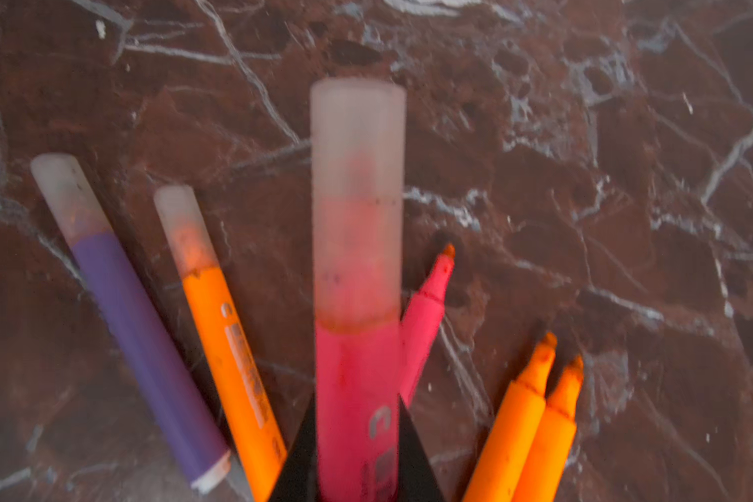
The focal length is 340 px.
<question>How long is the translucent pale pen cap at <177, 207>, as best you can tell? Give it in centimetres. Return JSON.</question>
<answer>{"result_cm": 3.6}</answer>
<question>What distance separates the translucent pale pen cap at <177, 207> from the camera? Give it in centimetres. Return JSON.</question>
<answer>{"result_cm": 13.8}</answer>
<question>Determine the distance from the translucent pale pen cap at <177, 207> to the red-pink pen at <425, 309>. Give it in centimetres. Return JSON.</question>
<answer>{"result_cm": 10.9}</answer>
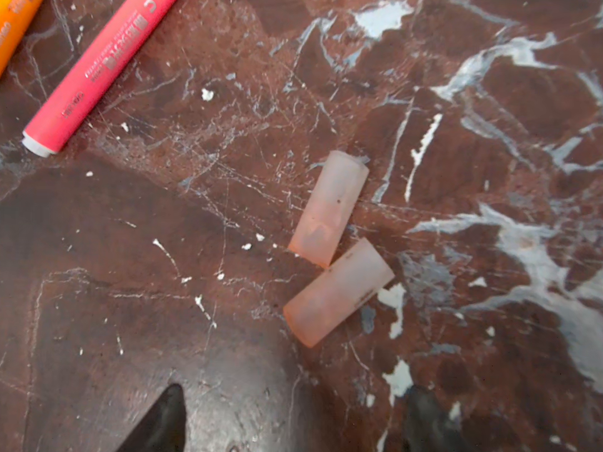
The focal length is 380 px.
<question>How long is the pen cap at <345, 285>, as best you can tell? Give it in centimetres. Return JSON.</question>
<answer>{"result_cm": 3.6}</answer>
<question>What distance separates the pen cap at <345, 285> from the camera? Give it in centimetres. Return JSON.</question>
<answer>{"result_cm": 11.8}</answer>
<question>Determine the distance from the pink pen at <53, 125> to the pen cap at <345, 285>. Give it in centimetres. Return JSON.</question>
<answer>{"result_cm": 14.5}</answer>
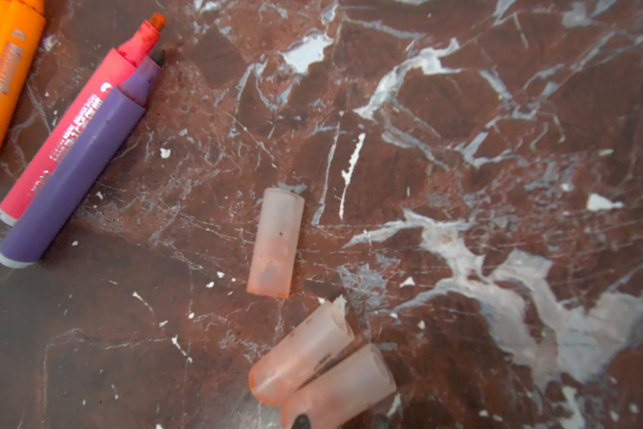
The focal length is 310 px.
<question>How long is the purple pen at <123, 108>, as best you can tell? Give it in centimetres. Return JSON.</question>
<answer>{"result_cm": 12.4}</answer>
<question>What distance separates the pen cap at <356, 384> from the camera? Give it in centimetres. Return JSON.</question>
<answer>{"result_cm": 10.0}</answer>
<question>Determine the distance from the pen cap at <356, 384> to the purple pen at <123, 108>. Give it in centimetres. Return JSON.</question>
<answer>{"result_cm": 15.3}</answer>
